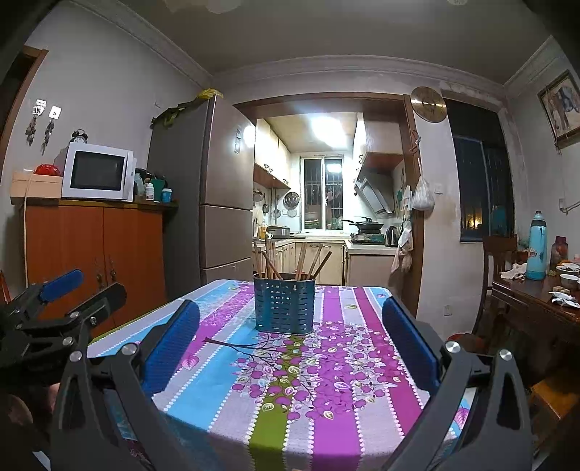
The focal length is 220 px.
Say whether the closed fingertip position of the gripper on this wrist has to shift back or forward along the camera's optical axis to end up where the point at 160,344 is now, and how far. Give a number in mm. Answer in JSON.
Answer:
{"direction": "back", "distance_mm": 56}

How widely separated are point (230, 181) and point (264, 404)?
1291mm

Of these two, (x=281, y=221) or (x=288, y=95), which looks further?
(x=281, y=221)

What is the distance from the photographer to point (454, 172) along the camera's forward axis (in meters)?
1.396

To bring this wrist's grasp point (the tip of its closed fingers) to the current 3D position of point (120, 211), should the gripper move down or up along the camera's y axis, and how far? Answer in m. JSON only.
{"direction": "up", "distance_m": 0.169}

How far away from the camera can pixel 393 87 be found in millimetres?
1449

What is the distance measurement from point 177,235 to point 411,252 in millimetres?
1684

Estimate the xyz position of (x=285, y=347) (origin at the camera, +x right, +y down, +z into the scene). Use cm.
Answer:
(-1.2, 23.8, 44.9)

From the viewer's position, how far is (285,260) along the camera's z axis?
2953 mm

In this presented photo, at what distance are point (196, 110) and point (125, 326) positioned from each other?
127.5cm

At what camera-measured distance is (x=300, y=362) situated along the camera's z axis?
39.4 cm

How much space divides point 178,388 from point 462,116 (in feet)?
8.453

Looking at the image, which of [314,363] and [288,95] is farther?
[288,95]

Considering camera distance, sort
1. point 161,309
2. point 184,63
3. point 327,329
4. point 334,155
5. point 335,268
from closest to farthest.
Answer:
point 327,329
point 161,309
point 184,63
point 335,268
point 334,155

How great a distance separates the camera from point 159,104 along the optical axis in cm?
128.9

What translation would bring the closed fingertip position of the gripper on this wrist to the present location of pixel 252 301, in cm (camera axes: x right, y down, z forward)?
(-13.5, 17.7, 61.9)

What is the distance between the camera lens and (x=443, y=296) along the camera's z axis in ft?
4.805

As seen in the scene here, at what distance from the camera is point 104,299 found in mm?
102

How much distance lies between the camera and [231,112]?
4.138 feet

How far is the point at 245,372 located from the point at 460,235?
1824 millimetres

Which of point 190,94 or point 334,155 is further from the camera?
point 334,155

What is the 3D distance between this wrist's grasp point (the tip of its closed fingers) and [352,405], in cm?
26.9

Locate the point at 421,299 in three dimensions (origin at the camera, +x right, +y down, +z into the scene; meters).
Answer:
(1.038, 0.471, 1.506)

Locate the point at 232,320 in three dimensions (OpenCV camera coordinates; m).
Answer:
(-0.167, 0.228, 0.589)

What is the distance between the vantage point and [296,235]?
3765 mm

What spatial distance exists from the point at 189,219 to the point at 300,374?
3.518ft

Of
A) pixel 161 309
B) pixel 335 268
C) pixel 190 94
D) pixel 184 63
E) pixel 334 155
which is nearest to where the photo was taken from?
pixel 161 309
